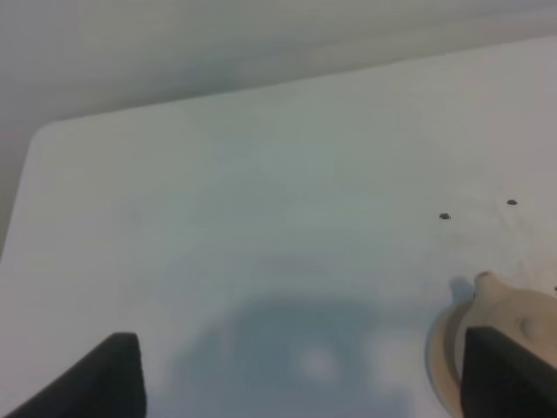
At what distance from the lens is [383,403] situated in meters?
0.378

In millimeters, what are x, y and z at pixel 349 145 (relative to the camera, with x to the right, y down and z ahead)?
(71, -60, 521)

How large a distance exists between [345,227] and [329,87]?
0.182m

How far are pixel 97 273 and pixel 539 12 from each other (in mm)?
540

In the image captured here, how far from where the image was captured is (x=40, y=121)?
0.664 metres

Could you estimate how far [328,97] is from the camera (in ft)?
1.849

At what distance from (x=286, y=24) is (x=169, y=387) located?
1.271ft

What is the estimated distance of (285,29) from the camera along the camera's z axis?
1.910ft

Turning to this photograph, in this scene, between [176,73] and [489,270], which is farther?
[176,73]

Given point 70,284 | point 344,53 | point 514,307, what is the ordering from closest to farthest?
point 514,307 → point 70,284 → point 344,53

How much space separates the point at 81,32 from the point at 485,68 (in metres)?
0.423

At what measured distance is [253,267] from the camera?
45.6 centimetres

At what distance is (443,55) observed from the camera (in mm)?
572

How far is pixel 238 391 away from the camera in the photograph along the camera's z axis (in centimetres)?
39.7

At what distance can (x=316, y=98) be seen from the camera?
566 millimetres

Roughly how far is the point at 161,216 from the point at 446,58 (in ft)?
1.120

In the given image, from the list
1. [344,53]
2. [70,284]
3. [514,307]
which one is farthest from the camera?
[344,53]

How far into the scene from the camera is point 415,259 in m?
0.438

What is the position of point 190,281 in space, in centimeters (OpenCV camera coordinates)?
(-7.5, 6.5, 45.7)

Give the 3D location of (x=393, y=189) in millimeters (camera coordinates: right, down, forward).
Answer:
(106, -15, 481)

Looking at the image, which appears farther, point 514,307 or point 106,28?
point 106,28

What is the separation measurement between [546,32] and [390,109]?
23.5 cm
